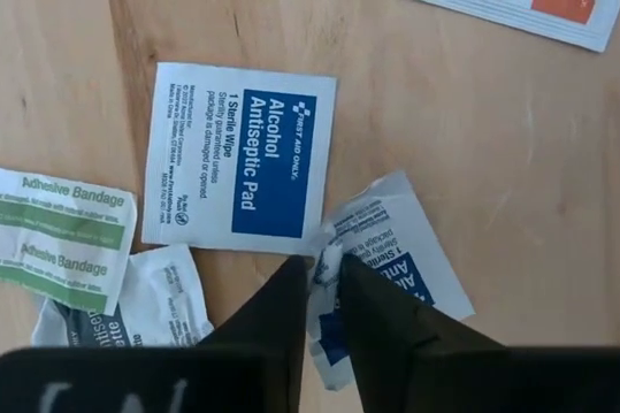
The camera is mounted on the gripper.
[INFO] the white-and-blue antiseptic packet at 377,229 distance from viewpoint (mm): 105
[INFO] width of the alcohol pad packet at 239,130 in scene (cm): 4.9
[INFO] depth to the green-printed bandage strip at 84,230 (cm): 10.7
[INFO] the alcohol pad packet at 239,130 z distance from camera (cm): 10.2
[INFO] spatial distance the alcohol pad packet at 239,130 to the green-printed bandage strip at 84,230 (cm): 5.3
